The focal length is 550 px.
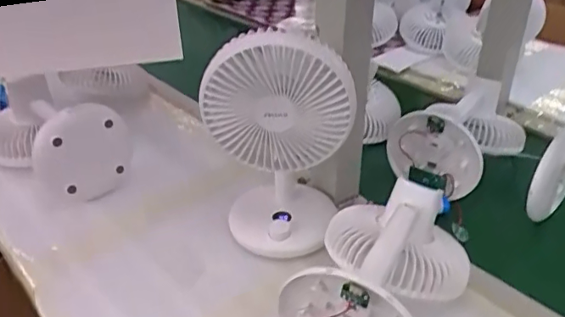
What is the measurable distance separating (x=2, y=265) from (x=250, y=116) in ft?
2.208

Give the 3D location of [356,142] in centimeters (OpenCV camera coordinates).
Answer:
(7.4, -1.6, 54.3)

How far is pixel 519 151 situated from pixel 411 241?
0.297 metres

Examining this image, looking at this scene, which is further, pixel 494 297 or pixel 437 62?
pixel 437 62

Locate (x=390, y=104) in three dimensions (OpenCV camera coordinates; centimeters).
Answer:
(14.1, -7.0, 71.5)

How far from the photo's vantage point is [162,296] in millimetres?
546

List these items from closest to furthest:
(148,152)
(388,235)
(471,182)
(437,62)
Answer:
(388,235), (471,182), (148,152), (437,62)

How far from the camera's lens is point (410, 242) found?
456 mm

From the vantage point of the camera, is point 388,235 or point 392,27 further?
point 392,27

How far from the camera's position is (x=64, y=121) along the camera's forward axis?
1.932ft

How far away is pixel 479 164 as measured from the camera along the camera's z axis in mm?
582

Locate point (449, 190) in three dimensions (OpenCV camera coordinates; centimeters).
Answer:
(18.7, 3.6, 61.4)

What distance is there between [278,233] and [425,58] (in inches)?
21.82

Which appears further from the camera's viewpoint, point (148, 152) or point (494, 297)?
point (148, 152)

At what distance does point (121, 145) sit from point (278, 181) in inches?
8.68

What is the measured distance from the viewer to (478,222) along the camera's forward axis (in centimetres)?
71.9

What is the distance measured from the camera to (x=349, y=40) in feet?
1.617

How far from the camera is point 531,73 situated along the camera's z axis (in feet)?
3.130

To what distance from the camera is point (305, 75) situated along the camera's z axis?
1.408ft

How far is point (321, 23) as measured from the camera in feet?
1.546

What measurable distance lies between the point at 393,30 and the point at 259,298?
61.5 centimetres

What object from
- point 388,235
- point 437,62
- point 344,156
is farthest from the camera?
point 437,62

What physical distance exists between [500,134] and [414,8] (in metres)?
0.389
